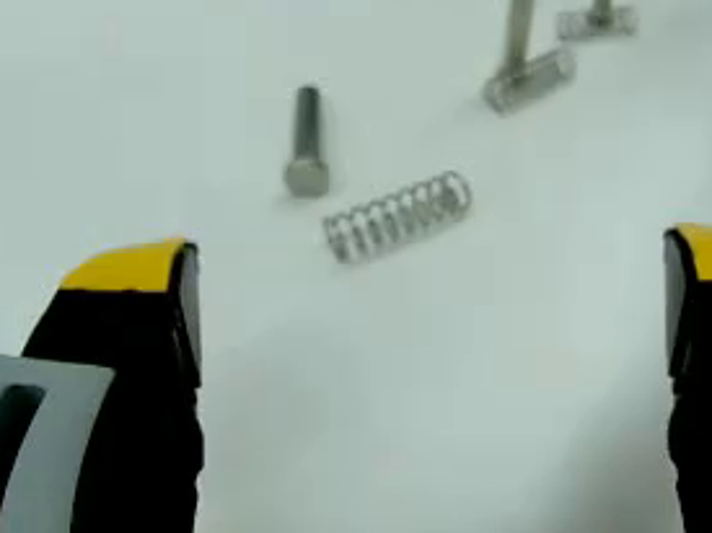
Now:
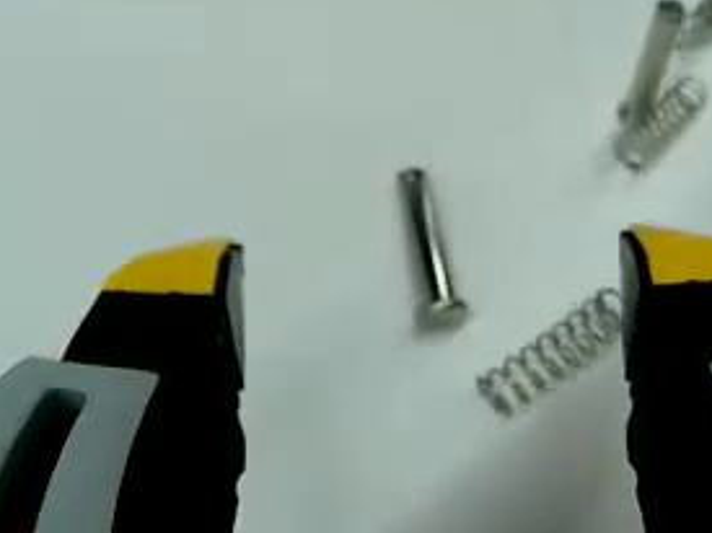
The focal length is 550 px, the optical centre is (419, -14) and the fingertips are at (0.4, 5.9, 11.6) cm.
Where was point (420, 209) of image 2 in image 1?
[309, 110]
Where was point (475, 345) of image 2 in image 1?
[330, 202]
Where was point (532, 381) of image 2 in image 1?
[372, 235]
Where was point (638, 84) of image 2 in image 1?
[507, 41]
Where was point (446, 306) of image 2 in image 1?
[307, 164]
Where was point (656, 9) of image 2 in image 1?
out of view
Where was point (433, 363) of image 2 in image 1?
[294, 215]
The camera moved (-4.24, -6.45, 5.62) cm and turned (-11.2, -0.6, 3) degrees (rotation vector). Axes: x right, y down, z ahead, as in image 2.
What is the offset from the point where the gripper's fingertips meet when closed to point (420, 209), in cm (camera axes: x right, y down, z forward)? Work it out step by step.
Match in image 1: (309, 110)
Lens distortion: small
Corrected for the turn = (309, 110) rotated by (11.2, 0.6, -3) degrees = (321, 6)
Disparity in y = 6 - 209 = -203 px
Pixels from centre = 6 - (-14) = 20 px
Depth = (focal length · move down - pixels from centre · move ahead) / disparity = (550 · (-6.45) - 20 · 5.62) / (-203) = (-3547.5 - 112.4) / (-203) = -3659.9 / (-203) = 18.0 cm
Right of the camera ≈ 0.0 cm
Down from the camera ≈ 7.8 cm
Offset = (right, down, depth) - fingertips = (0.0, 7.8, 18.0) - (0.4, 5.9, 11.6) = (-0.4, 1.9, 6.4) cm
Between the fingers? no
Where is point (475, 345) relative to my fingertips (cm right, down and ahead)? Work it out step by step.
Match in image 1: (330, 202)
Lens distortion: too large to triangulate
Estimated depth ≈ 14.0 cm
Right of the camera ≈ 1.7 cm
Down from the camera ≈ 10.9 cm
Offset = (right, down, depth) - fingertips = (1.7, 10.9, 14.0) - (0.4, 5.9, 11.6) = (1.3, 5.0, 2.4) cm
Between the fingers? no
